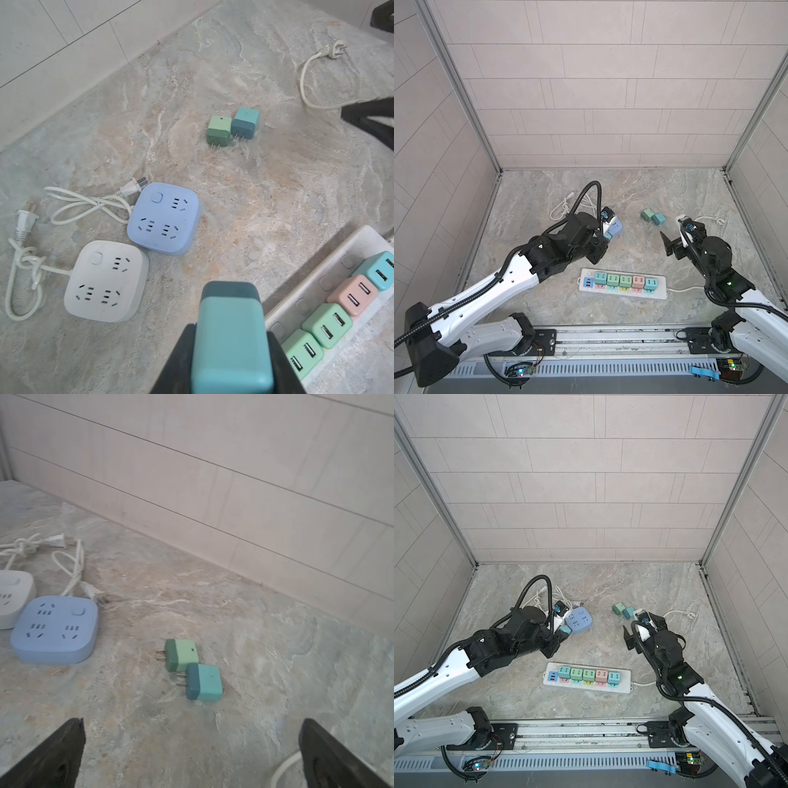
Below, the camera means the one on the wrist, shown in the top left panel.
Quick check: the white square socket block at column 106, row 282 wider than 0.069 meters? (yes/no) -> Yes.
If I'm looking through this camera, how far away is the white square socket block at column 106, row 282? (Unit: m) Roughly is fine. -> Around 0.30 meters.
